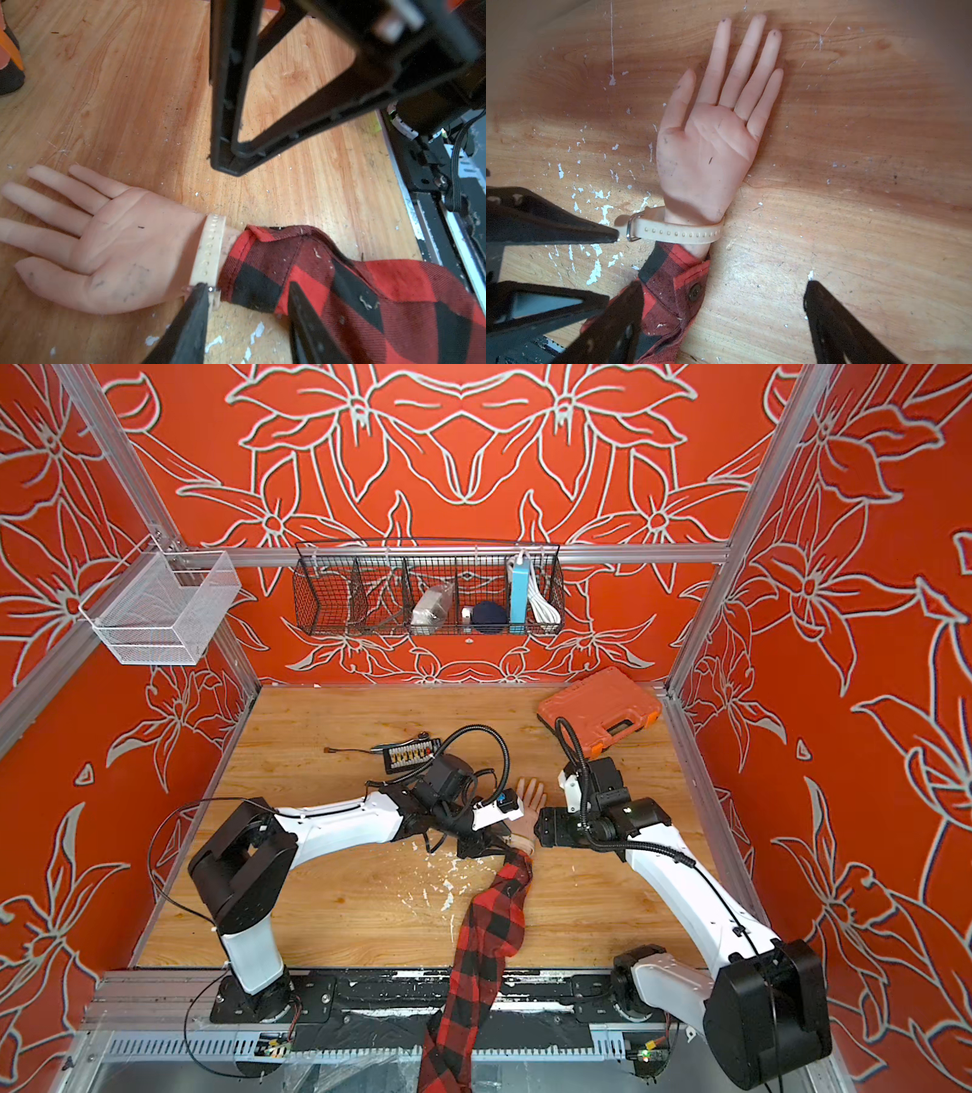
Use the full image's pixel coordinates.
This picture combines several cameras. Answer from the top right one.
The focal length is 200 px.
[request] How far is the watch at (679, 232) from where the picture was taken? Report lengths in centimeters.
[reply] 16.6 cm
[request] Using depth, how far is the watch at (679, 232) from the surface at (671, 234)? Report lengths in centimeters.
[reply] 0.7 cm
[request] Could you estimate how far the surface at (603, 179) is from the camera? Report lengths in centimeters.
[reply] 25.6 cm
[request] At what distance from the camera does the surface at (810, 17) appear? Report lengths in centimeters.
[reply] 17.9 cm
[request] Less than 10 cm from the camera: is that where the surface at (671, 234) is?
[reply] nope
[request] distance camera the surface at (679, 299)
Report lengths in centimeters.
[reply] 16.7 cm
